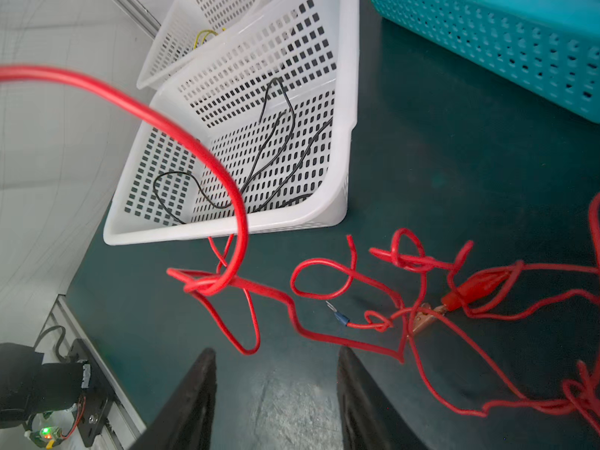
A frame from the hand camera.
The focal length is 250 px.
Along the approach direction, how far must the gripper still advance to reach the blue basket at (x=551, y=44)? Around 13.6 cm.
To line the hand up with the blue basket, how far left or right, and how far up or down? 18.4 cm right / 11.1 cm up.
